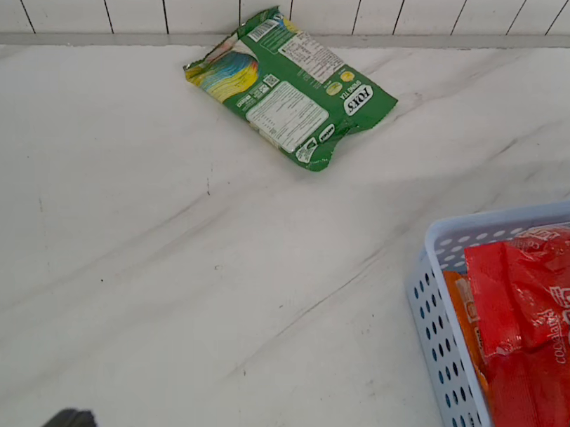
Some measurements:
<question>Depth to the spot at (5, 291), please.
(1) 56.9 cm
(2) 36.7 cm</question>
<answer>(2) 36.7 cm</answer>
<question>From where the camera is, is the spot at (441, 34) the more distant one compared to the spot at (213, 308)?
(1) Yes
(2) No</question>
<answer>(1) Yes</answer>
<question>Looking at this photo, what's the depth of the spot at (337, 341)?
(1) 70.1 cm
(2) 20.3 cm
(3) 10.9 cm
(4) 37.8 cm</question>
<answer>(4) 37.8 cm</answer>
